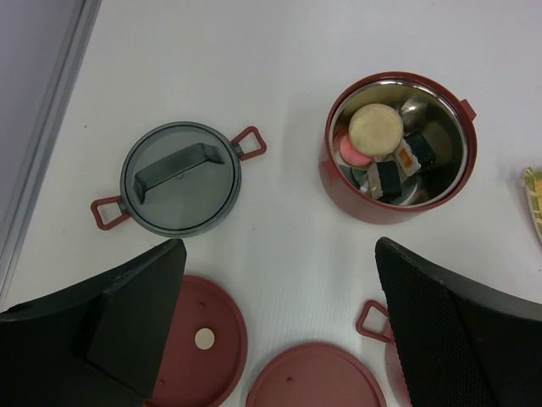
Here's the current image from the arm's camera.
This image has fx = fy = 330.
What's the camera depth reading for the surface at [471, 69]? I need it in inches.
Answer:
17.2
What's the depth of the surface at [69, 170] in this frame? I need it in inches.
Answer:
16.2
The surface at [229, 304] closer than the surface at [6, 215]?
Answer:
yes
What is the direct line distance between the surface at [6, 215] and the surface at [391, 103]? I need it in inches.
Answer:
19.1
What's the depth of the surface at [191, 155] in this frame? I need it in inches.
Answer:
14.4
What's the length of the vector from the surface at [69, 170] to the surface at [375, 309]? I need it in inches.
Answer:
15.9
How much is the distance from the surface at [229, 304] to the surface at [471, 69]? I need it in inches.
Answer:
17.0
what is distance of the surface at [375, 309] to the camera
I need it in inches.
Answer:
14.4
